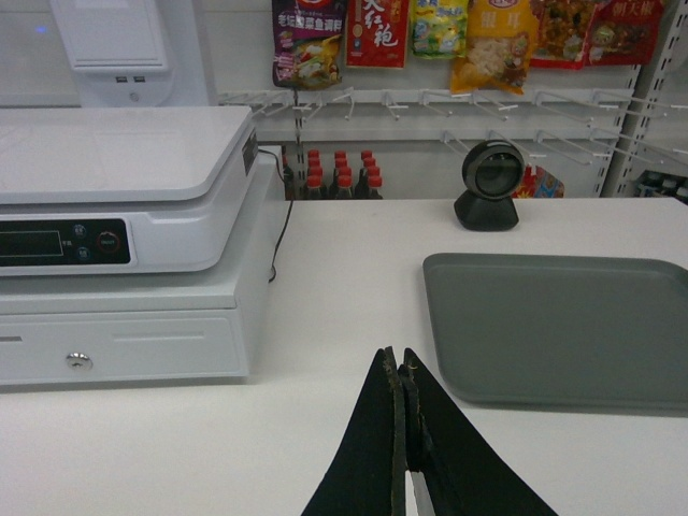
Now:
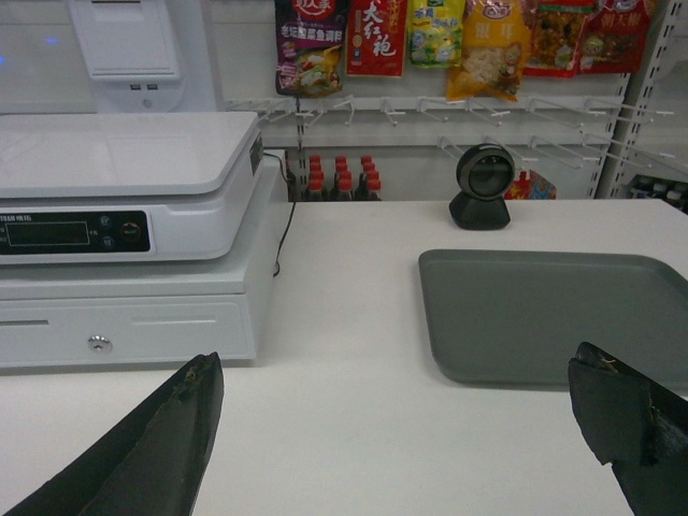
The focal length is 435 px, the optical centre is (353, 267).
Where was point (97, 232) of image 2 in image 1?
[71, 243]
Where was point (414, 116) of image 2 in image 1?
[416, 110]
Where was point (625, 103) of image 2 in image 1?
[634, 96]
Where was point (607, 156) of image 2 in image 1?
[615, 151]
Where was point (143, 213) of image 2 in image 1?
[122, 221]
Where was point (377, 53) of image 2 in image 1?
[379, 43]
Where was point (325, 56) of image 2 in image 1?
[324, 46]
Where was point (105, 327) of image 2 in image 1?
[84, 343]
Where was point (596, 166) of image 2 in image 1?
[603, 161]
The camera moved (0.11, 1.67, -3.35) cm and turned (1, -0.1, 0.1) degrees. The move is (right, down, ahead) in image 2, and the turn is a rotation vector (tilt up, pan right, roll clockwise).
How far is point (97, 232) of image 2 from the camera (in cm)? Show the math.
In image 1: (71, 243)
Lens distortion: small
With the camera's turn undone = (71, 243) rotated by (-1, 0.1, -0.1) degrees = (72, 251)
Parallax in x = 72 − 97 = -25 px
Pixels from centre = 72 − 353 = -281 px
Depth = (focal length × move right − pixels from centre × move ahead) / parallax = (435 × 0.11 − (-281) × (-3.35)) / (-25) = (47.85 − 941.35) / (-25) = -893.5 / (-25) = 35.7 cm
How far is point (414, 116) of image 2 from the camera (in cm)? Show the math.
In image 1: (416, 110)
Lens distortion: small
With the camera's turn undone = (416, 110) rotated by (-1, 0.1, -0.1) degrees = (416, 118)
Parallax in x = 416 − 414 = 2 px, too small to triangulate
Estimated depth ≈ 116.6 cm
